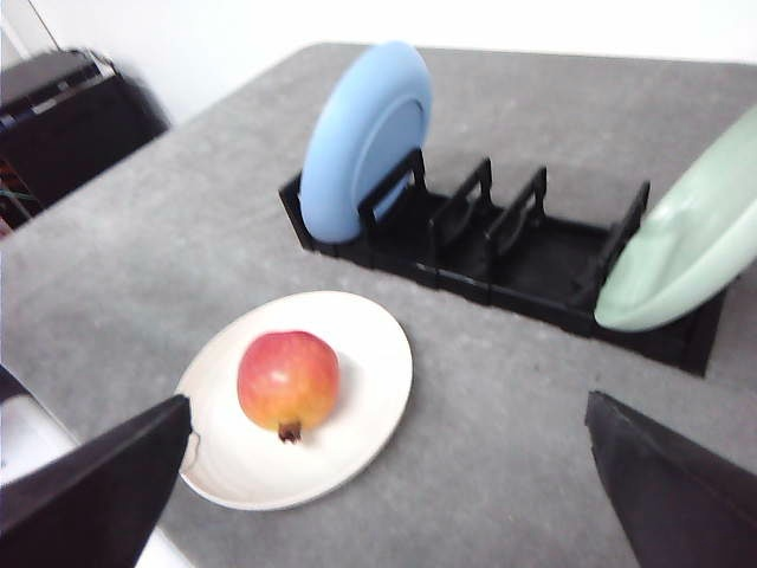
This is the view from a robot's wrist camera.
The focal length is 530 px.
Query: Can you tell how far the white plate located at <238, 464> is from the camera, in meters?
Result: 0.404m
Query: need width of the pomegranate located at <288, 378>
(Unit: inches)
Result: 3.0in
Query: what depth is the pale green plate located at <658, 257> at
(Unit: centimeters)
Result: 43.0cm
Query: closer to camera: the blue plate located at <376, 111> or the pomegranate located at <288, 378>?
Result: the pomegranate
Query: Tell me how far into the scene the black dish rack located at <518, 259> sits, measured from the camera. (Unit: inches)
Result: 19.5in
